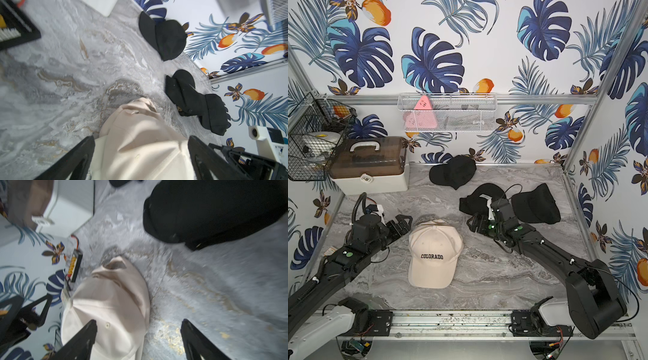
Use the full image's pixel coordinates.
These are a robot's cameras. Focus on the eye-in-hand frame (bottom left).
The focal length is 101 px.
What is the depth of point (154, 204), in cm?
16.5
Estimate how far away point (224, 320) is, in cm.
14.7
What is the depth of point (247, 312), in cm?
13.4
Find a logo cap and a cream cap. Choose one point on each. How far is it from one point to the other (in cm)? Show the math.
Logo cap: pixel (210, 211), depth ≈ 11.8 cm
Cream cap: pixel (109, 296), depth ≈ 19.1 cm
Difference across the image ≈ 18.0 cm
Depth difference = 19.1 - 11.8 = 7.3 cm
Distance = √(difference across the image² + depth difference²) = √(18.0² + 7.3²) = 19.4 cm
